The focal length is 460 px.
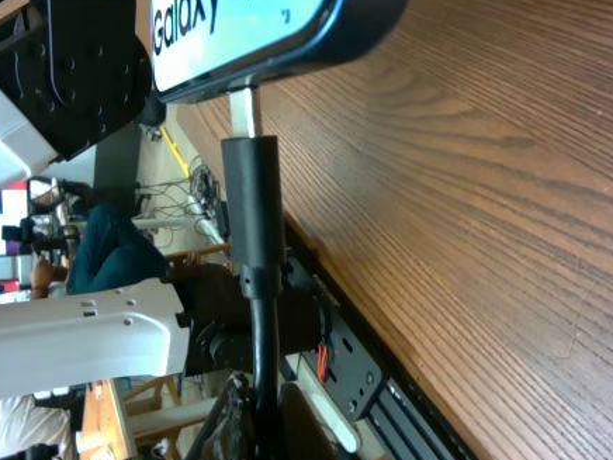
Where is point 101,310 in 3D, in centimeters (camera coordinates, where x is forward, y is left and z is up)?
(31.3, 14.5, -5.7)

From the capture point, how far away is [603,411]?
0.867ft

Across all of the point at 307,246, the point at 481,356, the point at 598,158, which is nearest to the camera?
the point at 598,158

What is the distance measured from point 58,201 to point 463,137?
9.851ft

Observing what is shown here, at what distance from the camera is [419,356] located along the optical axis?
14.71 inches

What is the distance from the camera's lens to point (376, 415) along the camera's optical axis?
0.396 m

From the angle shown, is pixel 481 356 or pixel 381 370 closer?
pixel 481 356

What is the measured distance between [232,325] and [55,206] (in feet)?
9.481

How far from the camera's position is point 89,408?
6.101 feet

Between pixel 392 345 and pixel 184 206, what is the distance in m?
3.077

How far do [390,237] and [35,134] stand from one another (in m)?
0.281

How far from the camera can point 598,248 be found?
0.265 metres

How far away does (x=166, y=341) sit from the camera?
330 millimetres

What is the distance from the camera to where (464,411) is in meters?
0.339

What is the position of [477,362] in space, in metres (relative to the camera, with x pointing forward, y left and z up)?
(0.331, -0.121, -0.094)

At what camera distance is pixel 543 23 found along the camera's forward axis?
0.287 m

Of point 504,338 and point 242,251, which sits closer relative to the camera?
point 242,251

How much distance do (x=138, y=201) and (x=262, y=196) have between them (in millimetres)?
4207

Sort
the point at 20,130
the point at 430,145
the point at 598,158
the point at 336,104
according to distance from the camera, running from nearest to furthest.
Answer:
the point at 20,130 < the point at 598,158 < the point at 430,145 < the point at 336,104

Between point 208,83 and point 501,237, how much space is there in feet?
0.933

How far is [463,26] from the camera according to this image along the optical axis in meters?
0.333

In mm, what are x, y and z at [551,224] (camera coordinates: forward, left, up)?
(286, -148, 3)

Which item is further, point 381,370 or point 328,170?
point 328,170
